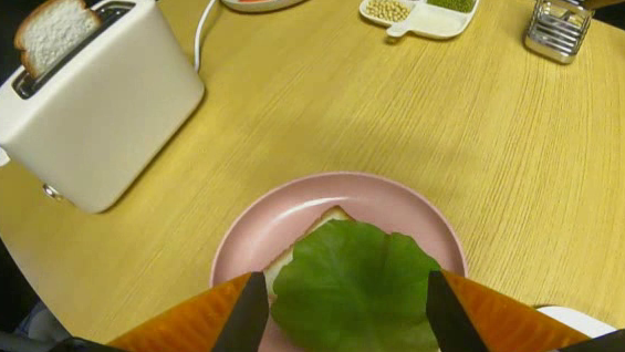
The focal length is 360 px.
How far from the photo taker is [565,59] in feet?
1.124

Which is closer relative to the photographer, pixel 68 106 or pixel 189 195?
pixel 68 106

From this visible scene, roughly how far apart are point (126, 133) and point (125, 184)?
6.6cm

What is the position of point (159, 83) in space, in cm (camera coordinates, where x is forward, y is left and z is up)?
(34.7, 16.3, 10.6)

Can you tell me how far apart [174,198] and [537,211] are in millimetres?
346

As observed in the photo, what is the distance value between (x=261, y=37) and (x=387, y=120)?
0.249 meters

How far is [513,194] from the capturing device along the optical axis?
0.942 ft

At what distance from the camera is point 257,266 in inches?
11.27

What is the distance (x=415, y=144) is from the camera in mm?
335

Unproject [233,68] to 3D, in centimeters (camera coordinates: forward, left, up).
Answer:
(44.4, 10.5, 15.7)

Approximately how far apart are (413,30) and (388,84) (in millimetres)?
108

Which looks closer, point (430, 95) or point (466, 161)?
point (466, 161)

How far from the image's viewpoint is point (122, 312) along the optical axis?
11.62 inches

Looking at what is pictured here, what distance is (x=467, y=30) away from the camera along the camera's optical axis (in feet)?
1.341

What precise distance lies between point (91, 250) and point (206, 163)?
6.98 inches

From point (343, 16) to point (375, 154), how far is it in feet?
0.897

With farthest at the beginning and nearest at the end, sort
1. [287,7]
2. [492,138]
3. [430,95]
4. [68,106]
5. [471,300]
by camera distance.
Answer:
[287,7], [430,95], [492,138], [68,106], [471,300]

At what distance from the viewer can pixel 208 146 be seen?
38.0 cm

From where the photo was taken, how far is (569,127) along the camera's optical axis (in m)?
0.307

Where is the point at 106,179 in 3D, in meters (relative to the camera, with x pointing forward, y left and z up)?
(0.339, 0.217, -0.010)

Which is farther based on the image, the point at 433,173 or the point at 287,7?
the point at 287,7

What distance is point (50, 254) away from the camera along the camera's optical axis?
1.140 feet

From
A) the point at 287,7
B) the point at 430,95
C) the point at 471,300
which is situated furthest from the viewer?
the point at 287,7
